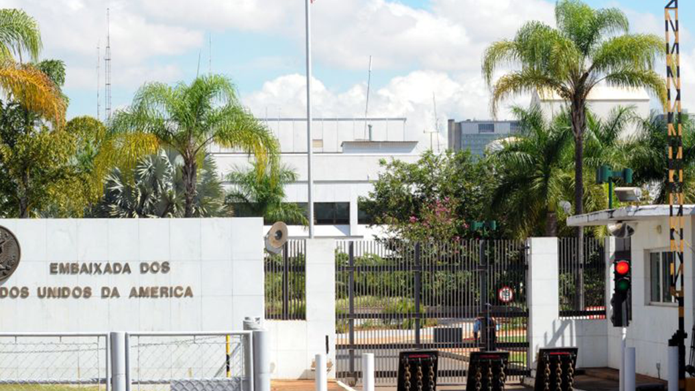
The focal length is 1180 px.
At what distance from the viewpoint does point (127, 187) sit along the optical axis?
42.9 metres

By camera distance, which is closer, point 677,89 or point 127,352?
point 127,352

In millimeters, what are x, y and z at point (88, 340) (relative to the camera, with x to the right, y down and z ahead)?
(-4849, 2713, 22067)

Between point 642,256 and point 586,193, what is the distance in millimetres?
13001

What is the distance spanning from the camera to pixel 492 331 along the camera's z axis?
943 inches

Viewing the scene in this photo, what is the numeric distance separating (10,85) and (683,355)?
15.5m

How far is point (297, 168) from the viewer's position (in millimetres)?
67779

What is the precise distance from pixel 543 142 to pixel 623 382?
1917 centimetres

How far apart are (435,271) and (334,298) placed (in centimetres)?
213

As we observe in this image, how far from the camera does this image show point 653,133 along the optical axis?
40.2m

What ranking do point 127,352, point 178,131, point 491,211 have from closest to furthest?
point 127,352 → point 178,131 → point 491,211

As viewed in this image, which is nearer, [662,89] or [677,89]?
[677,89]

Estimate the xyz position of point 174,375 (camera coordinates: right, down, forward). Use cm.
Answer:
(-324, 337, 2215)

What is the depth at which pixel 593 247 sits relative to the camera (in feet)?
83.9

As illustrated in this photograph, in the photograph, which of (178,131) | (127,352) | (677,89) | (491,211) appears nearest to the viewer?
(127,352)

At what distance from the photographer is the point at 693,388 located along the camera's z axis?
64.4 feet

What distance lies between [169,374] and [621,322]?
8328 mm

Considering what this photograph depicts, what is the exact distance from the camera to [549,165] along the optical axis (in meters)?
37.2

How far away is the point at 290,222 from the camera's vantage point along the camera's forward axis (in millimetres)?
61367

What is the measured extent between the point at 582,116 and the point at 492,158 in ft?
48.2

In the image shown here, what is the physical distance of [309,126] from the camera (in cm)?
3185

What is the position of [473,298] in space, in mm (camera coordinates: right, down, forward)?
(2566, 2096, 24163)

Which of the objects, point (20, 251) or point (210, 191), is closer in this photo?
point (20, 251)
